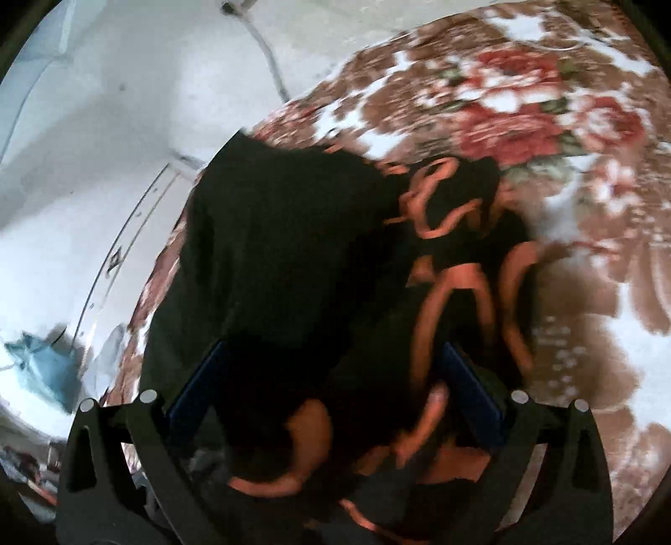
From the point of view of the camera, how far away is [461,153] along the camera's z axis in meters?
0.234

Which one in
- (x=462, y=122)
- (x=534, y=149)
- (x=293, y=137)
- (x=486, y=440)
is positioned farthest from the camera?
(x=293, y=137)

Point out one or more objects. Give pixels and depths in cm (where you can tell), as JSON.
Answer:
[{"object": "floral bedspread", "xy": [524, 113], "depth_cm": 19.9}, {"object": "pale cable", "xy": [269, 55]}]

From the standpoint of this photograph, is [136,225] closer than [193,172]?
Yes

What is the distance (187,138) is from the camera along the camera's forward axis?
0.940 m

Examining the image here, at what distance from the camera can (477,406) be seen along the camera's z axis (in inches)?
2.82

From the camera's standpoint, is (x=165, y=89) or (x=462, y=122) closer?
(x=462, y=122)

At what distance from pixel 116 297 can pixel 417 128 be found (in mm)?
1259

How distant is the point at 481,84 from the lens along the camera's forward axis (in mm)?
255

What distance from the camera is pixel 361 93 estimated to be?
1.435ft

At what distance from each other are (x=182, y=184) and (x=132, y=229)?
344 millimetres

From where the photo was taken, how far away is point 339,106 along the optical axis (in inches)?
18.94

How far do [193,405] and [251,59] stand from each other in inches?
33.41

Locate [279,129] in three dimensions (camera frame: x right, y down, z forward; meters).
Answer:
(-0.155, -0.394, 0.624)

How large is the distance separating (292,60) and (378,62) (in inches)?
10.99

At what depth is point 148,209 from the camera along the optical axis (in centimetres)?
96.9

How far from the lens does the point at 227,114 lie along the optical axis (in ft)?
2.530

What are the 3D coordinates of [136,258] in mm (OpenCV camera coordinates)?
(-911, -59, 917)
